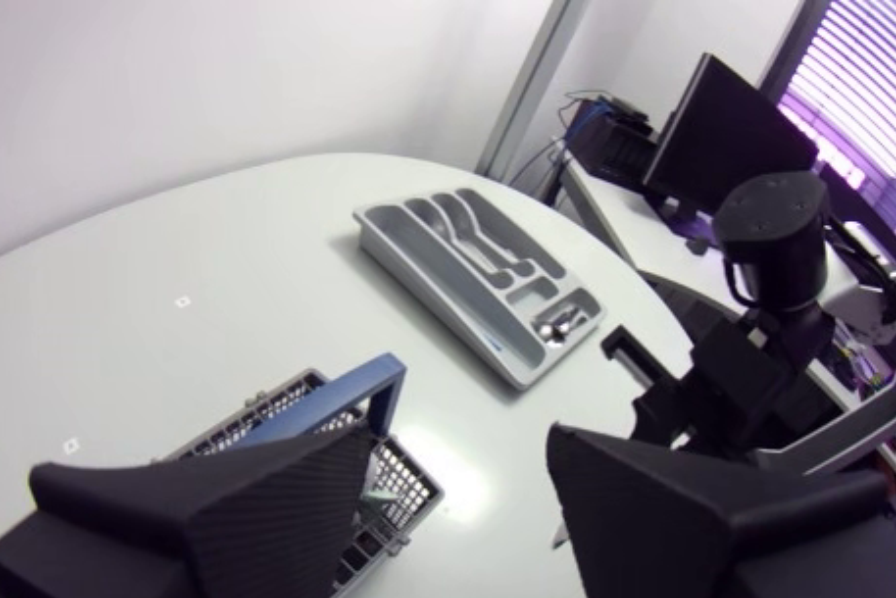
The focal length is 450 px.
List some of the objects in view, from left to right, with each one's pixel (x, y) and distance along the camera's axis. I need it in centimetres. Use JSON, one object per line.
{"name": "gray cutlery tray", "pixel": [518, 306], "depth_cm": 68.8}
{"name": "metal spoon", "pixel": [555, 330], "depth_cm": 66.7}
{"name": "black computer monitor", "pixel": [724, 134], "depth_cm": 106.3}

